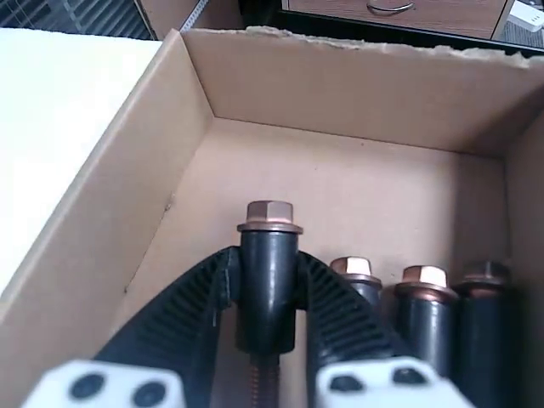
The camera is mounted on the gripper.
what's the gap in depth from the surface at (165,388) to the surface at (424,52)
Answer: 64mm
what's the gap in depth from the surface at (384,359) to the surface at (190,253)
Answer: 76mm
The surface at (230,79) is how far from the camera?
Answer: 169mm
